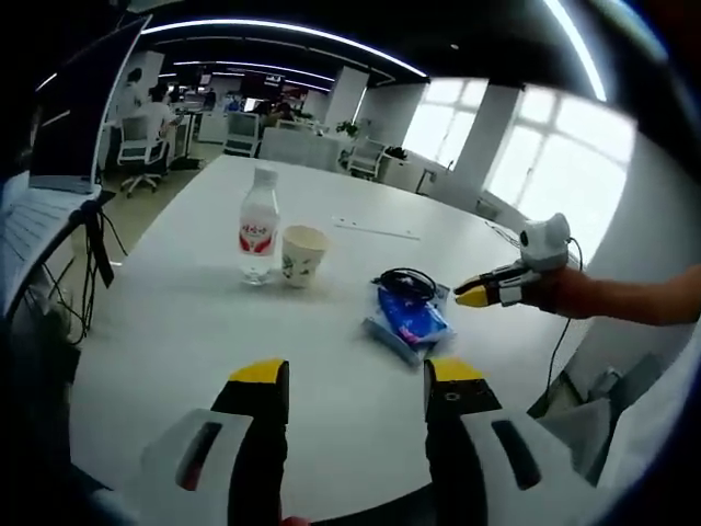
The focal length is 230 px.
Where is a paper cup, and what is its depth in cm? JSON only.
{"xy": [298, 271], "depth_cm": 33.8}
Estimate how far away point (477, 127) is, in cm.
259.8
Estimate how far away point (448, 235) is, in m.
0.861
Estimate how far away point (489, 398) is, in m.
0.068
